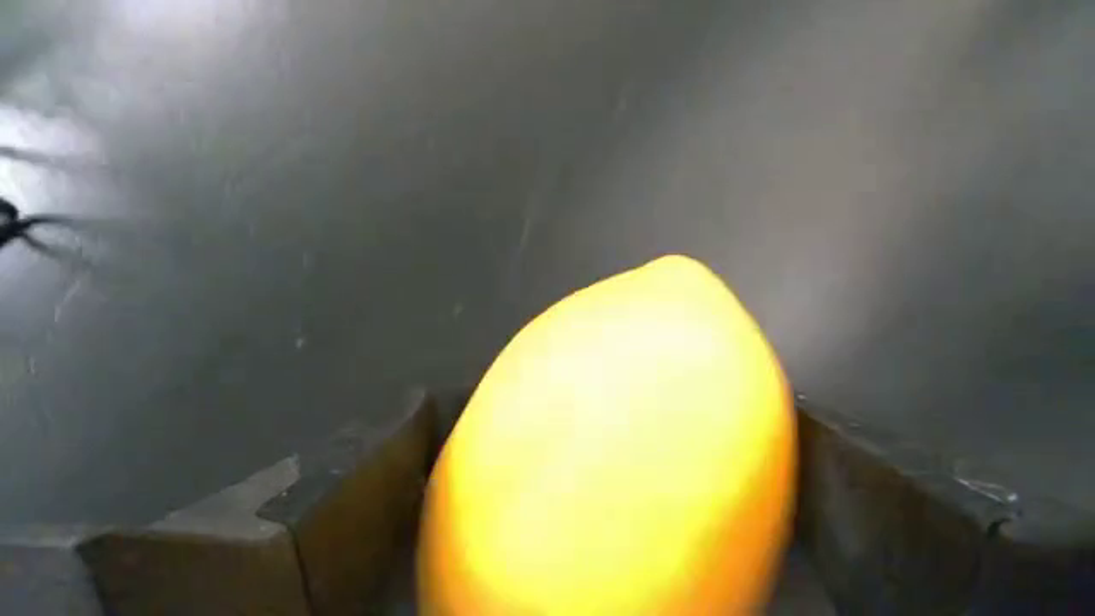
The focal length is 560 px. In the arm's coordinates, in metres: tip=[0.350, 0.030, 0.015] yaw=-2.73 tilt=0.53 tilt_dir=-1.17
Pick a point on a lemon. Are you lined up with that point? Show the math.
Lemon: at (616, 454)
Going straight down, the gripper lands at: (603, 410)
Gap right in the image ≈ 0.000 m
Gap up in the image ≈ -0.008 m
Image right, in the arm's axes = (cos(yaw), sin(yaw)) = (cos(-2.73), sin(-2.73)) = (-0.916, -0.400)
Image up, in the arm's axes = (-sin(yaw), cos(yaw)) = (0.400, -0.916)
Move = gap right * image right + gap up * image up = 0.000 * (-0.916, -0.400) + (-0.008) * (0.400, -0.916) = (-0.003, 0.007) m
Goal = tip + move = (0.350, 0.030) + (-0.003, 0.007) = (0.347, 0.037) m
Length of the move = sqrt((-0.003)^2 + 0.007^2) = 0.008 m
Lined up (within 0.02 m)? 0.008 < 0.02, so yes
